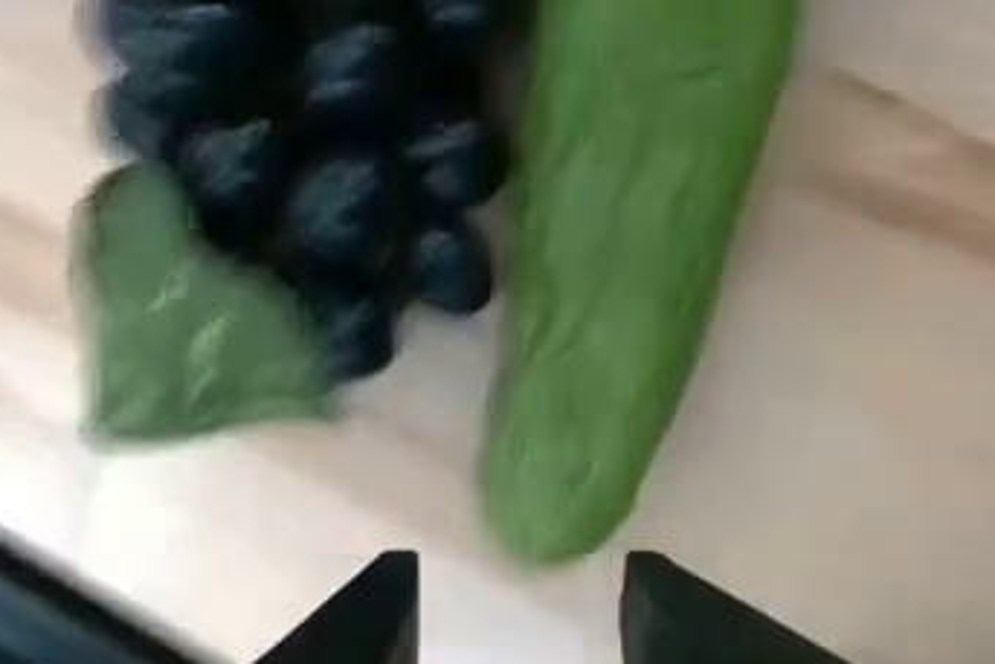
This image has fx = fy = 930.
[INFO] offset from gripper axis to the green fruit located at (201, 355): Left 5cm / up 1cm
[INFO] distance camera to the green fruit located at (201, 355): 15cm
